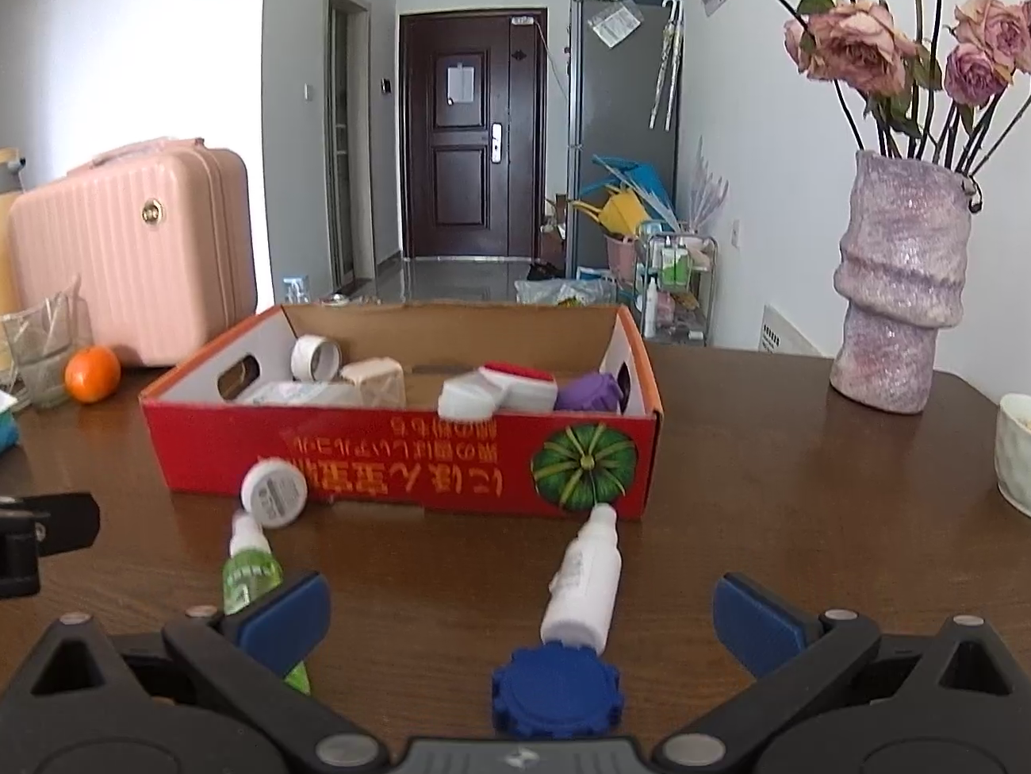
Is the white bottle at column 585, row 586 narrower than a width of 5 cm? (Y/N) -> Y
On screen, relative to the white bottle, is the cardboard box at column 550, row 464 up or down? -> up
